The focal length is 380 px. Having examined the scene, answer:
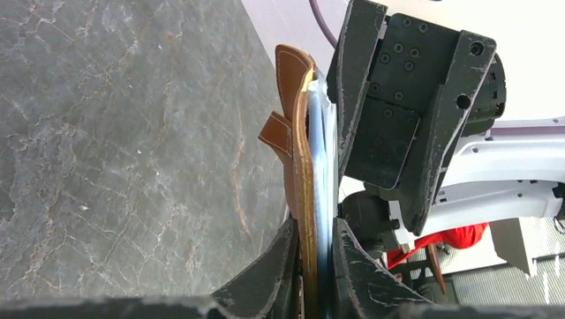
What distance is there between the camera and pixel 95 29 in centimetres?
31.7

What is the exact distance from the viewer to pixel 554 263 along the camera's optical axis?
4047 millimetres

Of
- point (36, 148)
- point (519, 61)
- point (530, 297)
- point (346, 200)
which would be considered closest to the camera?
point (36, 148)

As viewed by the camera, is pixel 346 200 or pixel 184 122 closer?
pixel 184 122

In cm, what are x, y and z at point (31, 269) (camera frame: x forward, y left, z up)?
(21.9, 13.6, -6.0)

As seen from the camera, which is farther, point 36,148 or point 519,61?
point 519,61

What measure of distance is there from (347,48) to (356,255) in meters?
0.14

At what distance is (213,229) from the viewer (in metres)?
0.38

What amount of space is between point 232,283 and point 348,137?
0.11m

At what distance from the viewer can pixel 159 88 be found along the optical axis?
1.206ft

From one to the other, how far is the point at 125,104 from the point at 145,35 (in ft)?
0.28

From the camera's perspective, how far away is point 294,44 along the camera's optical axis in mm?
685

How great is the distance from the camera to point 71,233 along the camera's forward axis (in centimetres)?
24.6

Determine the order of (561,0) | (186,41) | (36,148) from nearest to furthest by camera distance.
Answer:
(36,148) → (186,41) → (561,0)

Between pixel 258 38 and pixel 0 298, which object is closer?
pixel 0 298

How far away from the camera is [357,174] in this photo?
235 mm

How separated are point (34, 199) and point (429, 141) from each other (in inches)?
8.73

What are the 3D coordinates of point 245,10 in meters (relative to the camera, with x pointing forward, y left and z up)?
(0.657, 0.059, 0.249)

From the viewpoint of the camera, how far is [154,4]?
399mm

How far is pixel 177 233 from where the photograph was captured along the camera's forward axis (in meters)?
0.33

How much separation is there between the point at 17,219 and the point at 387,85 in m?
0.22

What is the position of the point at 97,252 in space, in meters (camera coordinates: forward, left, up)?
(0.258, 0.120, -0.061)

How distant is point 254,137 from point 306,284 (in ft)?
1.40
